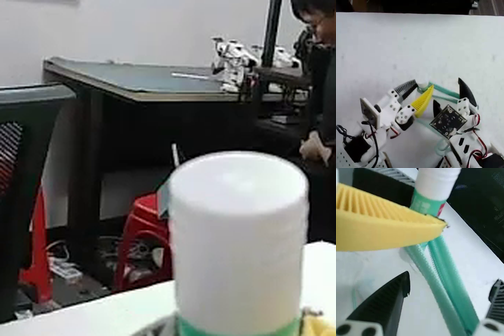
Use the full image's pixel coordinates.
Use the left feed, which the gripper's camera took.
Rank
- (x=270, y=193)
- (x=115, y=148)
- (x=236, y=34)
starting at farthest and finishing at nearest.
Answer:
1. (x=236, y=34)
2. (x=115, y=148)
3. (x=270, y=193)

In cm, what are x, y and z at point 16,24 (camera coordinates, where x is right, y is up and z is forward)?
(-50.9, 48.9, 238.3)

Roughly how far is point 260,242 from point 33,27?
7.951ft

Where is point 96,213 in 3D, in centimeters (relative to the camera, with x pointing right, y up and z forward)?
(-24.9, -16.0, 236.3)

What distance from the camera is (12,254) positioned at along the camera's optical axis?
0.736 meters

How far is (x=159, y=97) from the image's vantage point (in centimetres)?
203.8

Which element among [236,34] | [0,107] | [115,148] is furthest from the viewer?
[236,34]

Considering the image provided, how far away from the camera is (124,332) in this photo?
0.547 meters

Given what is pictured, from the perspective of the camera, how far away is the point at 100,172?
2.350 meters

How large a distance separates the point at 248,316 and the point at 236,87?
7.041ft

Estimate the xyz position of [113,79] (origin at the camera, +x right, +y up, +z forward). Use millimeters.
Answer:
(-168, 276, 2144)

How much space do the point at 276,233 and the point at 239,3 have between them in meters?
3.057

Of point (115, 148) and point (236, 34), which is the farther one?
point (236, 34)

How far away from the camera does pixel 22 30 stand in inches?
94.42

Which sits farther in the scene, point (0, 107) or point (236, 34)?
point (236, 34)

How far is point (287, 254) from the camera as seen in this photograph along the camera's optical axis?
10.0 centimetres

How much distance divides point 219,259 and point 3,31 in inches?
93.31

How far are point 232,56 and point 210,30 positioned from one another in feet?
2.336

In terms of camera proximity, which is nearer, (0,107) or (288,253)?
(288,253)

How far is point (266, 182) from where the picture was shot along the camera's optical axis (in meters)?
0.100

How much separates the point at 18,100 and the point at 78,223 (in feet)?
5.875

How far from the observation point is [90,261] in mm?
2289

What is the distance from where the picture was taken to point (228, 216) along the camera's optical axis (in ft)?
0.313
